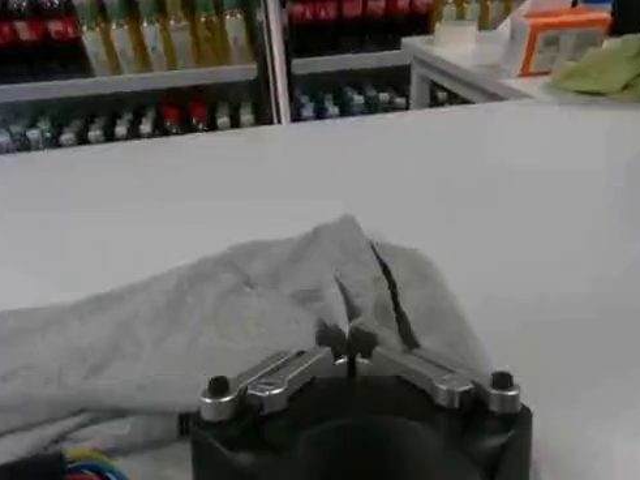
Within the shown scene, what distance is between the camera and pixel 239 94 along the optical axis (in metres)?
1.43

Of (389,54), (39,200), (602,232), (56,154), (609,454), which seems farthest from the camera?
(389,54)

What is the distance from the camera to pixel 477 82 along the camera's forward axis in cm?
79.1

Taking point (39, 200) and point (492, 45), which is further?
point (492, 45)

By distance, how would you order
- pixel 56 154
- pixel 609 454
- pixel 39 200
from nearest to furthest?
pixel 609 454 < pixel 39 200 < pixel 56 154

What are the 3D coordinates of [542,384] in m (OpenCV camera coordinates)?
(0.114, 0.074, 0.214)

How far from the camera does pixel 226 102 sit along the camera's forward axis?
1416mm

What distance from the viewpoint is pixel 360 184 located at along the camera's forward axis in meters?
0.41

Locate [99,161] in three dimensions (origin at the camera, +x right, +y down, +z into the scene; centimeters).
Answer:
(-24.7, -8.8, 49.4)

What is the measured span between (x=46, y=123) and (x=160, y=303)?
4.164 feet

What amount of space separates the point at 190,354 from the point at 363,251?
13.2 centimetres

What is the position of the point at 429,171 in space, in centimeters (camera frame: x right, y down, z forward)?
(11.0, -6.9, 43.1)

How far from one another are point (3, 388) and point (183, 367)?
3.59 inches

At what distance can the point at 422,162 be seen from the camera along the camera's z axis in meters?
0.45

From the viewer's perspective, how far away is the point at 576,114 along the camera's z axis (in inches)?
21.86

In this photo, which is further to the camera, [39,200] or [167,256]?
[39,200]

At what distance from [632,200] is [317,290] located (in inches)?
11.63

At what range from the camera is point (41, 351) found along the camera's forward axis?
250 millimetres

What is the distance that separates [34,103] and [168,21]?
0.54 m

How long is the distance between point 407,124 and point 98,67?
3.200 ft

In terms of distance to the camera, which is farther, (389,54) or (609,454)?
(389,54)

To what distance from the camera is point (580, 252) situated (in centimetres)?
30.6

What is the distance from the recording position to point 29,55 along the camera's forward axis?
1.14 m
